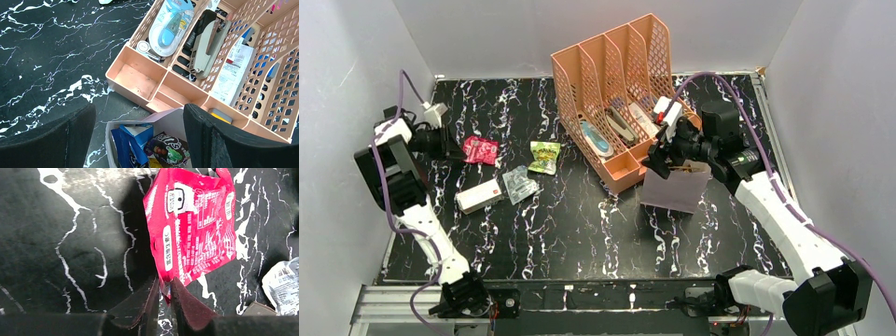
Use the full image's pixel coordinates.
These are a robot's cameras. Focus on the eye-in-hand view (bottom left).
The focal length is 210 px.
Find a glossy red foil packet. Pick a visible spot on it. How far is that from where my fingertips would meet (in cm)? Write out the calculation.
Where the fingertips would meet: pixel (164, 280), depth ≈ 14.9 cm
Glossy red foil packet: pixel (195, 231), depth ≈ 15.6 cm
Ahead = object depth - fingertip depth = 15.6 - 14.9 = 0.7 cm
Right of the fingertips ≈ 2.3 cm
Down from the fingertips ≈ -3.6 cm
Straight-line distance = sqrt(ahead^2 + right^2 + down^2) = sqrt(0.7^2 + 2.3^2 + (-3.6)^2) = 4.3 cm
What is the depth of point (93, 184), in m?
0.124
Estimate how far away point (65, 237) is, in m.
0.122
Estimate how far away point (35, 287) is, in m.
0.119
